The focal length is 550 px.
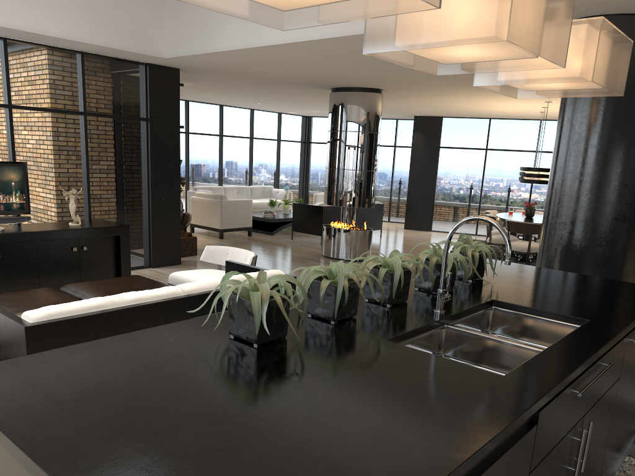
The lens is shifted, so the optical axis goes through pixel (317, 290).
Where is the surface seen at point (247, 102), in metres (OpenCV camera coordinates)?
(-1.54, -4.14, 12.06)

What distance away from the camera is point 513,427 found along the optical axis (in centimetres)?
135

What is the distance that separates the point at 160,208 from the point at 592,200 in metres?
5.60

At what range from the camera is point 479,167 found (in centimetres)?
1299

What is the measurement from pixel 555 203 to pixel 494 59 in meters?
2.43

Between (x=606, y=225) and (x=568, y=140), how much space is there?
0.70 meters

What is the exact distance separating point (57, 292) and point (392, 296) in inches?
130

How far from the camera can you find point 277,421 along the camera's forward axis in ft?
4.19

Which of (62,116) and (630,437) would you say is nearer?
(630,437)

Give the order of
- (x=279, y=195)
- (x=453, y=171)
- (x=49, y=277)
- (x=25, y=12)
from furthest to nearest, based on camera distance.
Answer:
(x=279, y=195) > (x=453, y=171) > (x=49, y=277) > (x=25, y=12)

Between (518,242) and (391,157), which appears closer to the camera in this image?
(518,242)

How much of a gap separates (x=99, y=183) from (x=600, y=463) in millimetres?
6544

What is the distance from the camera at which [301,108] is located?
12.9m

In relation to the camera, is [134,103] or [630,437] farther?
[134,103]

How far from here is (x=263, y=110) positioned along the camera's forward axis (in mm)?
13996

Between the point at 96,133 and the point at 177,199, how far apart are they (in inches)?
55.5

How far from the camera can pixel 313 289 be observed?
209 centimetres

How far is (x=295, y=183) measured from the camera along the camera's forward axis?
15.5 m

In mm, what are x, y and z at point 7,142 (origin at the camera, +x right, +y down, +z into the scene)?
(-3490, -1667, 6156)

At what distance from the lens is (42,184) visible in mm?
6531

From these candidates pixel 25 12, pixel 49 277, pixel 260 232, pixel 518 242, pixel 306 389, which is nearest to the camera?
pixel 306 389

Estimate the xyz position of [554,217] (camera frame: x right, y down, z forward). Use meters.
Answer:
(1.84, -0.56, 4.25)

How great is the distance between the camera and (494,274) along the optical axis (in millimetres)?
3143
